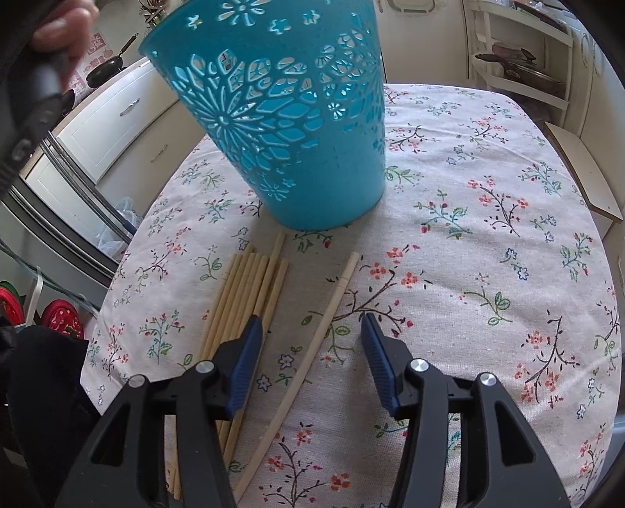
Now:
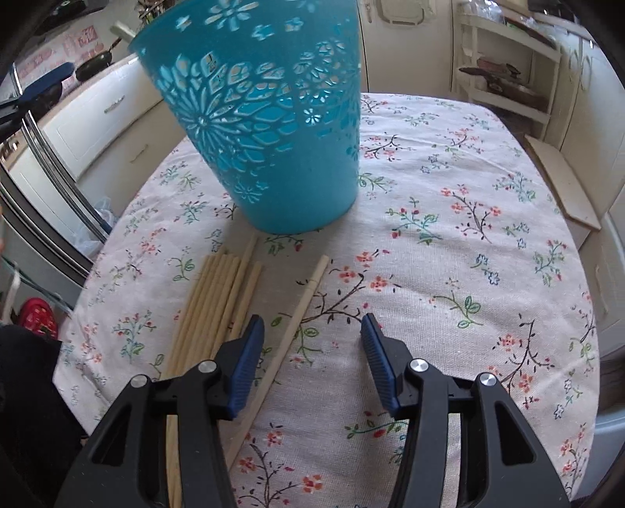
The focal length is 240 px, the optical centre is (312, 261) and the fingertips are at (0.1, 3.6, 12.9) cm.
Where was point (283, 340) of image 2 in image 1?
[313, 339]
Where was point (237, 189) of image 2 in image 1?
[262, 187]
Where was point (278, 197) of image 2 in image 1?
[305, 193]
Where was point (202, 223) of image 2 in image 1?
[228, 221]
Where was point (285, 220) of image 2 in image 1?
[312, 217]
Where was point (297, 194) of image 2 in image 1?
[324, 190]
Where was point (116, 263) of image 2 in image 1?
[141, 264]
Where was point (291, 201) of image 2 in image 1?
[318, 197]
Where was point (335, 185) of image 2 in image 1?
[362, 180]
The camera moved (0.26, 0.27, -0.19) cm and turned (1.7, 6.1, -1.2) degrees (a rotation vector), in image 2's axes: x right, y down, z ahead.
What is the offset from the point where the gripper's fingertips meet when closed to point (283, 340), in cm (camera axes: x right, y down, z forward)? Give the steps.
In image 1: (313, 339)
Lens distortion: small
Corrected for the turn = (313, 339) rotated by (-1.7, -6.1, 1.2) degrees = (286, 347)
Disparity in y = 347 - 340 = 7 px, too small to triangulate
Estimated depth: about 12.9 cm
Right of the camera: about -1.7 cm
Down from the camera: about 4.4 cm
From the fingertips = (right, down, depth) - fingertips = (-1.7, 4.4, 12.9) - (0.1, 3.6, 12.9) = (-1.8, 0.8, 0.0) cm
Between the fingers? yes
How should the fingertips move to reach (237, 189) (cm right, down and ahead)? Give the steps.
In image 1: (262, 187)
Lens distortion: small
Corrected for the turn = (262, 187) rotated by (-1.7, -6.1, 1.2) degrees = (237, 191)
Disparity in y = 191 - 189 = 2 px, too small to triangulate
Estimated depth: about 13.8 cm
Right of the camera: about -4.6 cm
Down from the camera: about -4.4 cm
From the fingertips = (right, down, depth) - fingertips = (-4.6, -4.4, 13.8) - (0.1, 3.6, 12.9) = (-4.7, -8.0, 0.9) cm
Between the fingers? no
